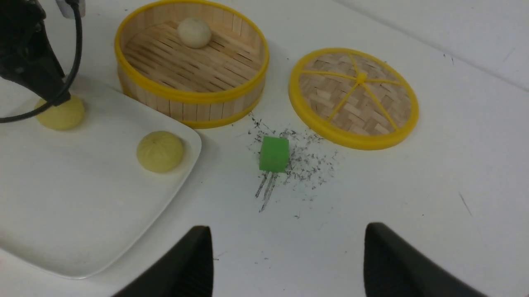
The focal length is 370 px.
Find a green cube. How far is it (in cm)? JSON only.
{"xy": [274, 153], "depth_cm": 49.7}
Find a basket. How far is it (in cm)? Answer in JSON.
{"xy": [201, 85], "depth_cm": 55.8}
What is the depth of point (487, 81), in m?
0.73
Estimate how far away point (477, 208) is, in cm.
54.0
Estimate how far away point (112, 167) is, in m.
0.47
